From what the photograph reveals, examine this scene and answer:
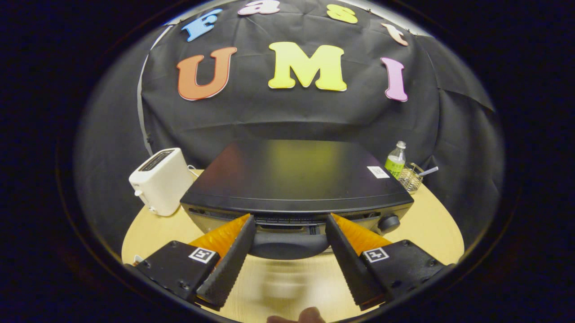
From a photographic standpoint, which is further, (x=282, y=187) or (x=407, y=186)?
(x=407, y=186)

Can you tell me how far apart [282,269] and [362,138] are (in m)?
0.678

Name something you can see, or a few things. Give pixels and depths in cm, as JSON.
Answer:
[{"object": "toaster oven", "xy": [294, 179], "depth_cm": 19.4}]

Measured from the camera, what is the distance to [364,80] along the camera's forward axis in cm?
50.7

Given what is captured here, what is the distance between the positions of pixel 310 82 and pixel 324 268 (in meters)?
0.713

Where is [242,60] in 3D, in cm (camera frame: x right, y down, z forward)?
(-21.2, -51.1, 43.2)

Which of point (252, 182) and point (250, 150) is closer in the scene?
point (252, 182)

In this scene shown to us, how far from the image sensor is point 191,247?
62mm

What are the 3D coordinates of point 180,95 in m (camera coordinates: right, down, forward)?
(-0.520, -0.364, 0.440)

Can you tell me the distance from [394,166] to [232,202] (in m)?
0.433

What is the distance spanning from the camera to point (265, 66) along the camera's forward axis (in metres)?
0.465

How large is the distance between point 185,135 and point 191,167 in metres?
0.182

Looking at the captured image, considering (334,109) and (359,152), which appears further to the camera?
(334,109)

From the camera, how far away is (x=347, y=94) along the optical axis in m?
0.543

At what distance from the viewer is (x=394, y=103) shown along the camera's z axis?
544 millimetres

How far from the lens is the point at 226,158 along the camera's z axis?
0.806 ft

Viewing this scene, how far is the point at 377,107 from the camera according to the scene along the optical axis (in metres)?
0.563

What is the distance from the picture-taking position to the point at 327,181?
0.192 meters
